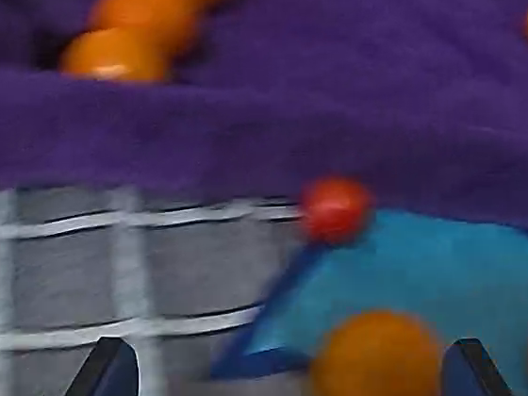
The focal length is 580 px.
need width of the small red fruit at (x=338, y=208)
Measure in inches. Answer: approx. 0.9 inches
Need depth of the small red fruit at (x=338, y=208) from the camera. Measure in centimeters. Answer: approx. 17.8 centimeters
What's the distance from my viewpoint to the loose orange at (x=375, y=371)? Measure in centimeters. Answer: approx. 13.7 centimeters
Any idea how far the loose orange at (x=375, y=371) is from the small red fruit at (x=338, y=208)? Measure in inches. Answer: approx. 2.2 inches
